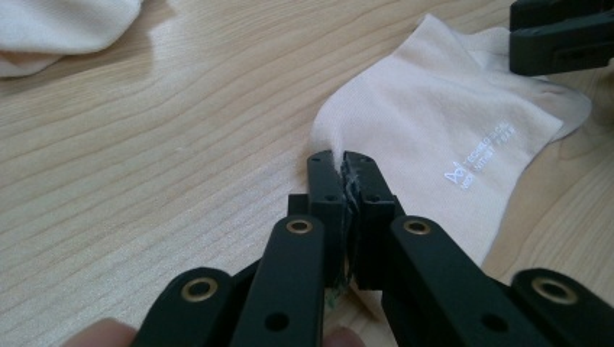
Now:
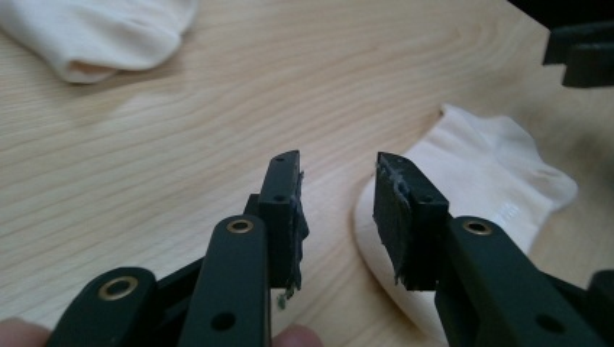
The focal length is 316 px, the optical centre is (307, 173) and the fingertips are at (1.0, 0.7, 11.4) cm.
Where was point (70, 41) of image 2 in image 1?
out of view
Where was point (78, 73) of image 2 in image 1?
[5, 64]
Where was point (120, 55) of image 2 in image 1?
[59, 35]
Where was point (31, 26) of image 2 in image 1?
out of view
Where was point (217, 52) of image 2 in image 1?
[194, 19]
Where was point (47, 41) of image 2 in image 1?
out of view
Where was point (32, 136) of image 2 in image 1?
out of view
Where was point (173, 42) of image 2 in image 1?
[129, 11]
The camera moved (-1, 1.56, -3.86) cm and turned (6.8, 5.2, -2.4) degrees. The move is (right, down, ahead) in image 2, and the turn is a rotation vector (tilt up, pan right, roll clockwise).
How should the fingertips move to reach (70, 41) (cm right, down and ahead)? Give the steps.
Match in image 1: out of view, so can't triangulate
Estimated depth ≈ 13.7 cm
Right of the camera = (x - centre x) * depth / focal length = (70 - 307) * 13.7 / 316 = -10.3 cm
Down from the camera = (y - centre y) * depth / focal length = (41 - 173) * 13.7 / 316 = -5.7 cm
Offset = (right, down, depth) - fingertips = (-10.3, -5.7, 13.7) - (1.0, 0.7, 11.4) = (-11.3, -6.4, 2.3) cm
If I closed now, would that point be between the fingertips? no
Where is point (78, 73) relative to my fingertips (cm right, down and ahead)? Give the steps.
Match in image 1: (5, 64)
Lens distortion: small
Without the rotation = (5, 64) rotated by (-6.8, -5.2, 2.4) degrees = (-37, 83)
Shift in x = -37 - 78 = -115 px
Pixels from centre = -37 - 307 = -344 px
Depth = (focal length * move right - pixels from centre * move ahead) / shift = (316 * (-1) - (-344) * (-3.86)) / (-115) = (-316 - 1327.84) / (-115) = -1643.84 / (-115) = 14.3 cm
Right of the camera ≈ -10.5 cm
Down from the camera ≈ -4.6 cm
Offset = (right, down, depth) - fingertips = (-10.5, -4.6, 14.3) - (1.0, 0.7, 11.4) = (-11.5, -5.3, 2.9) cm
If I closed now, would that point be between the fingertips? no
